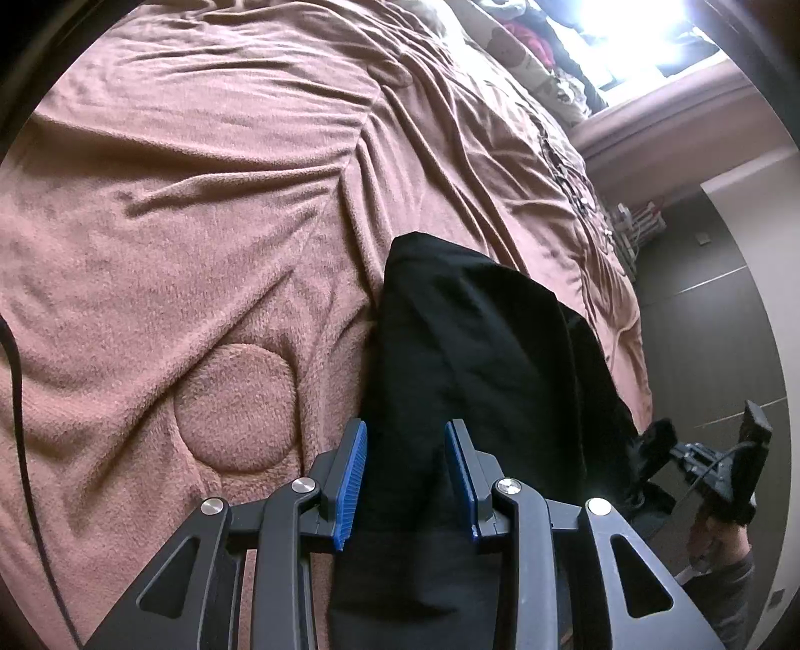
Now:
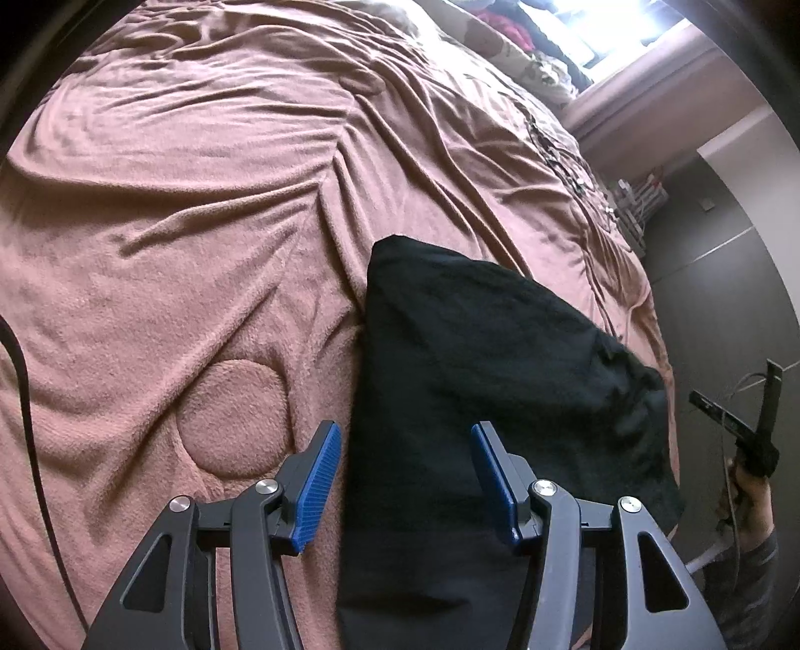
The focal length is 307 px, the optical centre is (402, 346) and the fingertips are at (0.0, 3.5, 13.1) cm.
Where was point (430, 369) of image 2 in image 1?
[443, 373]
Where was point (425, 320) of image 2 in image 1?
[442, 322]
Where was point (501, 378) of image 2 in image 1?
[509, 386]
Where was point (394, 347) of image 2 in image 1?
[408, 347]
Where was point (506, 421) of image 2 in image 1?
[508, 429]
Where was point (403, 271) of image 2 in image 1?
[422, 270]
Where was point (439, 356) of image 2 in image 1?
[453, 360]
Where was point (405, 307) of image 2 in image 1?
[422, 307]
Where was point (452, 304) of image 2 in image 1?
[468, 308]
